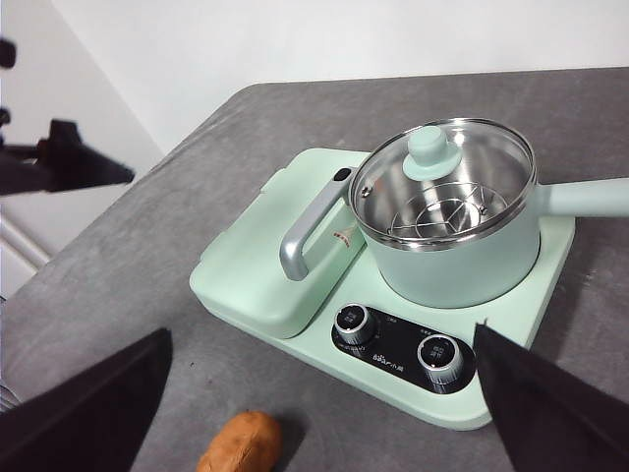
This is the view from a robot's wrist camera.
The gripper should line up with the lid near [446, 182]; which way should it move sideways?
(a) left
(b) right
b

with the potato as reference, is the knob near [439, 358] up or down in the image
(a) down
(b) up
b

Imagine sliding the lid near [446, 182] to where the knob near [439, 358] is: how far left/right, up/down and forward/back does it go, by the camera's axes?
(a) left 0.5 inches, up 5.5 inches and back 1.0 inches
(b) left 0.5 inches, down 5.5 inches and back 1.0 inches
b

